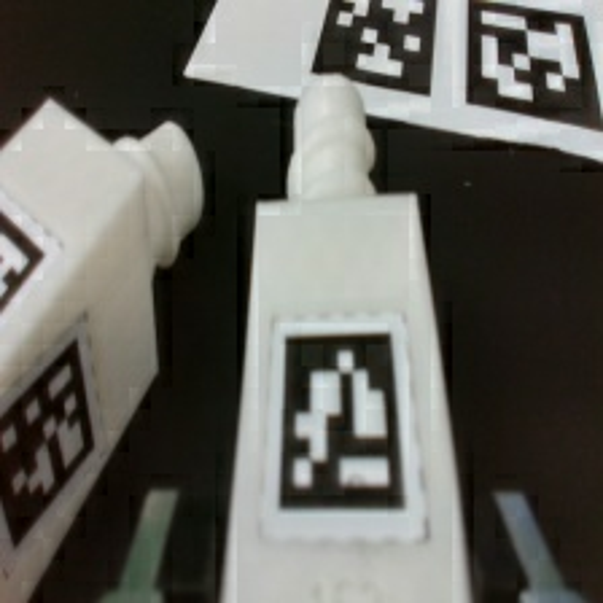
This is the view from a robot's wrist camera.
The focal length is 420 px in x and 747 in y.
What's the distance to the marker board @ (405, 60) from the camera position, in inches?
I'd say 6.9 in.
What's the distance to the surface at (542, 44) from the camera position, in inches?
I'd say 6.9 in.
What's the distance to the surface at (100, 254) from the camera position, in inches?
I'd say 3.7 in.
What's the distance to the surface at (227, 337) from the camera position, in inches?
I'd say 4.8 in.
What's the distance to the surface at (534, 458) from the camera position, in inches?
I'd say 4.1 in.
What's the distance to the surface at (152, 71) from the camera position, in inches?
I'd say 7.1 in.
